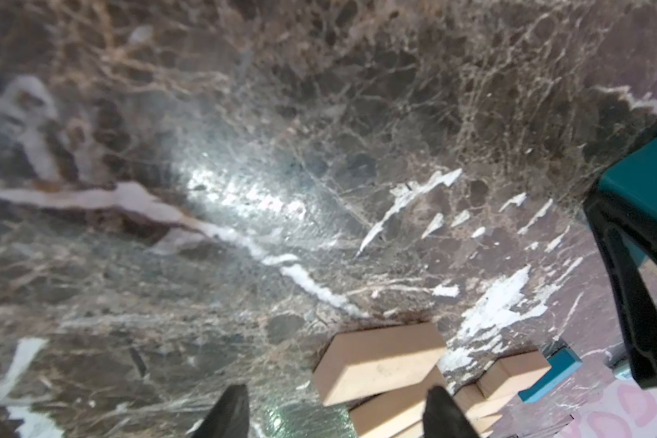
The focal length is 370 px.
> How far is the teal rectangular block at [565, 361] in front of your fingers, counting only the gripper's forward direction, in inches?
roughly 6.7 in
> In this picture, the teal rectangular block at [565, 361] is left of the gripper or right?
right
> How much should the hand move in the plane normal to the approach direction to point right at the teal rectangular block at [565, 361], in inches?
8.0 in right, then 7.3 in down
